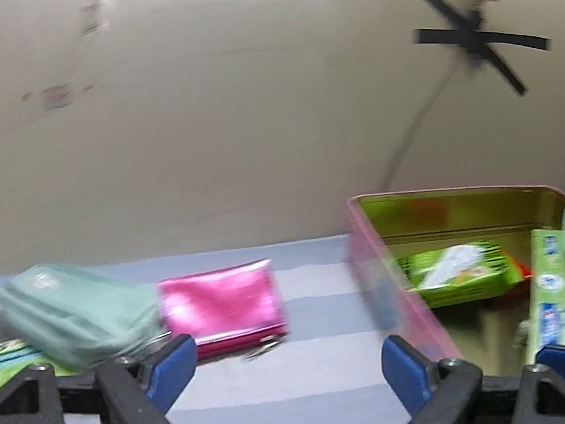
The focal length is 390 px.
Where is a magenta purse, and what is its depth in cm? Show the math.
Location: (231, 310)
Edges: (166, 326), (282, 303)
Span in the image = √((282 − 166)² + (326 − 303)²) = 118 px
Real span ≈ 9.6 cm
Distance from the camera = focal length × real span / span in the image = 390 × 9.6 / 118 = 31.7 cm
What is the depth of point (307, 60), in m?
0.391
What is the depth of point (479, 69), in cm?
41.4
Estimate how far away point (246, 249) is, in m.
0.467
